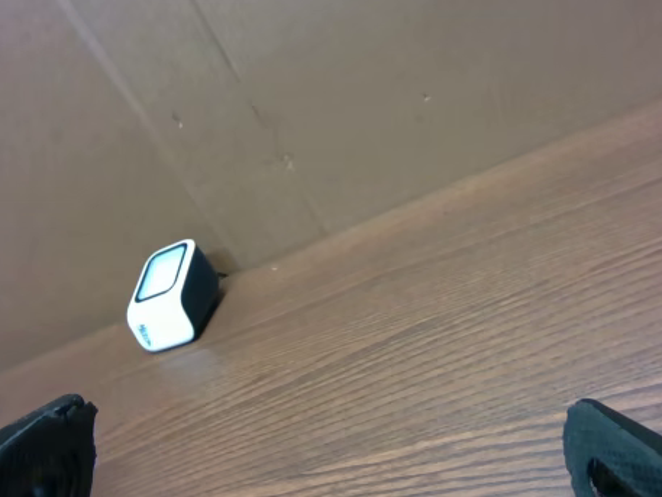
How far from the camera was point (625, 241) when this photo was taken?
1.194ft

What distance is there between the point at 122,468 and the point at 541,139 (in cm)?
57.3

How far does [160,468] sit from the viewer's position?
16.17 inches

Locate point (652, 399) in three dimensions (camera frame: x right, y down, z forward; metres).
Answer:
(0.177, 0.083, 0.252)

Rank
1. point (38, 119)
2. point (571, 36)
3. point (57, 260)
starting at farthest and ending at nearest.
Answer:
point (57, 260) > point (38, 119) > point (571, 36)

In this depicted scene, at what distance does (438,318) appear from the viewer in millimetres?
398

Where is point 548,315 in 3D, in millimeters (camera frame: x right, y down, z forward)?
(160, 49, 340)

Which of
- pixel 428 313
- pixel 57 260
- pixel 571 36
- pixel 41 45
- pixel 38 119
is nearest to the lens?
pixel 428 313

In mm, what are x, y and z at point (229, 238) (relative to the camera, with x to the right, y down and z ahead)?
(-147, -15, 687)

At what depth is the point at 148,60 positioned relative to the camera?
569 millimetres

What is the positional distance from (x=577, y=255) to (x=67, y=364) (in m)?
0.726

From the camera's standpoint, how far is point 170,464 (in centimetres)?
40.7

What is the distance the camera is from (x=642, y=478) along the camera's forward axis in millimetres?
70

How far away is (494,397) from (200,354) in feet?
1.177

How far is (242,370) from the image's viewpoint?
18.79 inches

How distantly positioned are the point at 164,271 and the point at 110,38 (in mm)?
289

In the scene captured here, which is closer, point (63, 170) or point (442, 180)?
point (442, 180)

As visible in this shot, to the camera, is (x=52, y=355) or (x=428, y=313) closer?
(x=428, y=313)

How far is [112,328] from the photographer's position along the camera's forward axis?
77.3cm

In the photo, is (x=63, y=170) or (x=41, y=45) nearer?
(x=41, y=45)

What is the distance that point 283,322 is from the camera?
0.520 metres

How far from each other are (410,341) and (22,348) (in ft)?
2.636

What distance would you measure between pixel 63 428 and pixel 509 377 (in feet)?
0.942
